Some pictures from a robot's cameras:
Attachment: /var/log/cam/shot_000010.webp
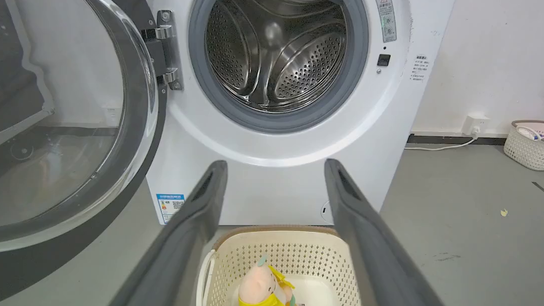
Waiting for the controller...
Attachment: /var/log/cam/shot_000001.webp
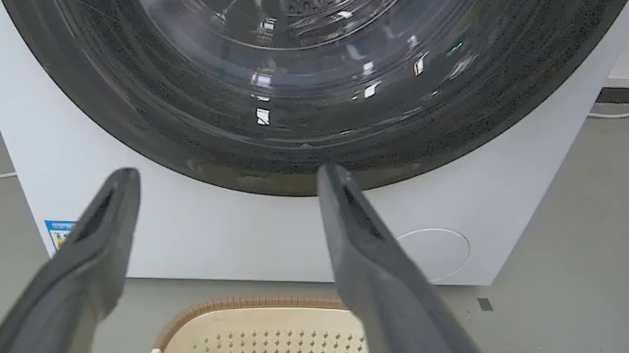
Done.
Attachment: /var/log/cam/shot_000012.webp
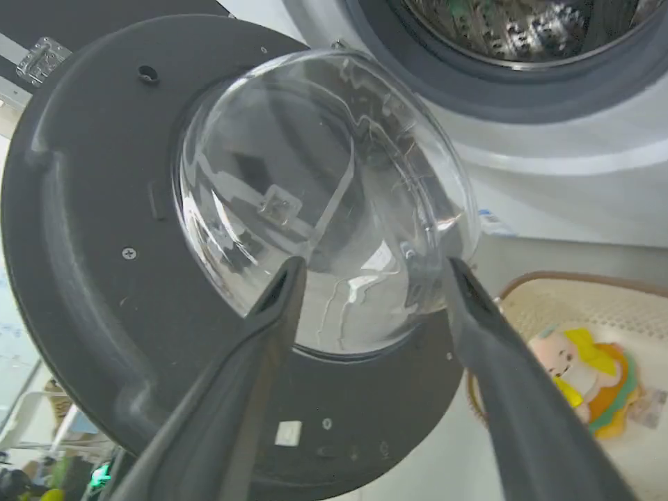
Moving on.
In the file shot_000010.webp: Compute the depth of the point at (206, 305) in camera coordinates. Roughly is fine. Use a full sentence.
In camera coordinates, the point at (206, 305) has a depth of 39 cm.

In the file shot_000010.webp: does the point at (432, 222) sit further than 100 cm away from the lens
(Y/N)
N

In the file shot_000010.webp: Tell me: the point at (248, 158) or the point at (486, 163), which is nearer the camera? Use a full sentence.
Of the point at (248, 158) and the point at (486, 163), the lower depth value goes to the point at (248, 158).

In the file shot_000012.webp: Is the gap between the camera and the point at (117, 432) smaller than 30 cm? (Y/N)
Y

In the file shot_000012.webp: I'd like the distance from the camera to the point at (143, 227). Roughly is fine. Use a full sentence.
The depth of the point at (143, 227) is 21 cm.

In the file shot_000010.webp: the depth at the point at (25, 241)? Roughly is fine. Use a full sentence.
The point at (25, 241) appears at a camera distance of 23 cm.

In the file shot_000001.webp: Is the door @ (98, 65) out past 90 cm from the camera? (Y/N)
N

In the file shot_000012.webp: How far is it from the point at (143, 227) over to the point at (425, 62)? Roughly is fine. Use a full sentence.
The distance from the point at (143, 227) to the point at (425, 62) is 35 cm.

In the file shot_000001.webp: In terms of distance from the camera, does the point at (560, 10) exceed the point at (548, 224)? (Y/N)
N

